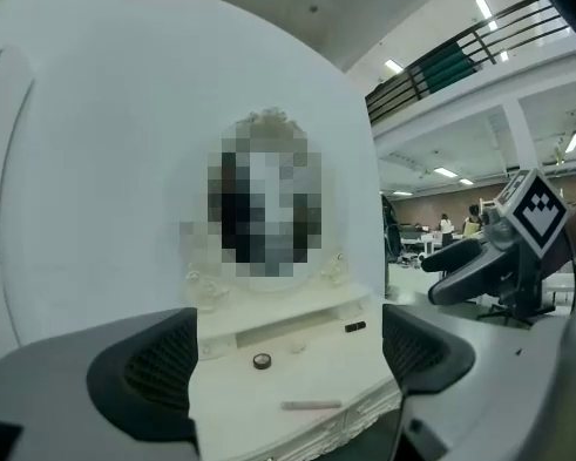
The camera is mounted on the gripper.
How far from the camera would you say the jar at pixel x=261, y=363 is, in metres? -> It's about 0.429 metres away.
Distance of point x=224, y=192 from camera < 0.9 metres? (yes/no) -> Yes.
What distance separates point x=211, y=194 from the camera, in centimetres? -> About 59.8 centimetres from the camera.
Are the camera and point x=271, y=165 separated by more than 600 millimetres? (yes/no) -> Yes.
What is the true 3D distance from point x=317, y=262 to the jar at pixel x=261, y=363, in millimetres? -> My estimate is 442 millimetres.
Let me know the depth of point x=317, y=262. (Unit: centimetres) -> Somewhere near 74.6 centimetres.
